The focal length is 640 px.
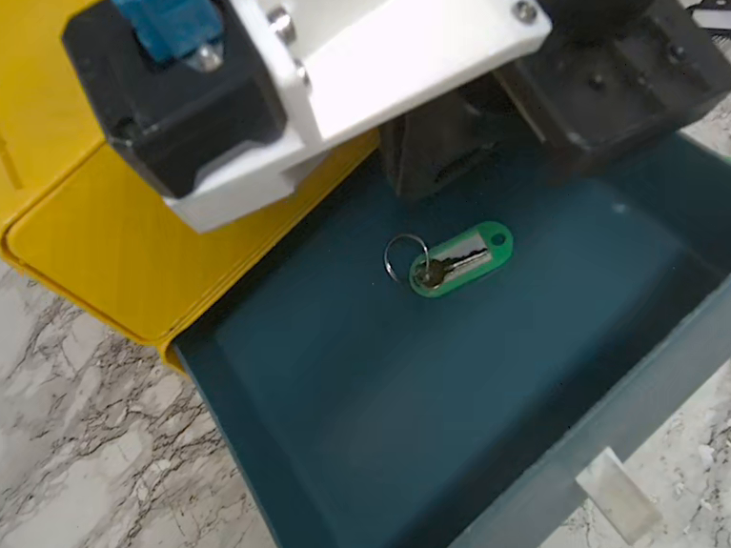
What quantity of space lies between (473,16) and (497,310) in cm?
16.6

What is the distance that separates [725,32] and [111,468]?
0.44 metres

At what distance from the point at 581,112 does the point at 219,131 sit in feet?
0.24

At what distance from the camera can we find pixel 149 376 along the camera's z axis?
42.5 centimetres

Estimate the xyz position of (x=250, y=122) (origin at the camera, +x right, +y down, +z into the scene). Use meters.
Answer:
(-0.020, -0.025, 0.113)

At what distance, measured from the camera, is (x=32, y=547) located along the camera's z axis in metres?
0.40

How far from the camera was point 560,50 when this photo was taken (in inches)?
5.22

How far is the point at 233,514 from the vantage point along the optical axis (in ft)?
1.17

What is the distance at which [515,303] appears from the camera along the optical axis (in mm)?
272

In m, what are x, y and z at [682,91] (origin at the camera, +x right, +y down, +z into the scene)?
(0.068, -0.037, 0.136)

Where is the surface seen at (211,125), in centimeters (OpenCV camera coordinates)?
(-2.7, -2.4, 11.0)

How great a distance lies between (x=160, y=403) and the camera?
1.351 feet

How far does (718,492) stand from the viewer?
27.7 cm

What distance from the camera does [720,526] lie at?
0.27 metres

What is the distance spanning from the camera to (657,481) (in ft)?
0.94

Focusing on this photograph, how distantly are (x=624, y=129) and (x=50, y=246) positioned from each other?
0.512ft
